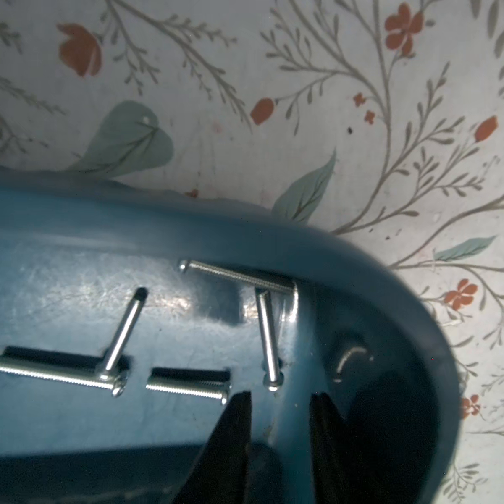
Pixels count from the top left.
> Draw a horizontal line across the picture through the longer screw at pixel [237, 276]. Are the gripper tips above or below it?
The gripper tips appear below the longer screw at pixel [237, 276] in the picture.
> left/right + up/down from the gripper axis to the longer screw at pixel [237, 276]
It's 1.8 cm left and 3.1 cm up.
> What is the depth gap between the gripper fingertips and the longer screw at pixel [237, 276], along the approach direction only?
Roughly 2.7 cm.
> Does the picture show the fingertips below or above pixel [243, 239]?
In the picture, the fingertips are below pixel [243, 239].
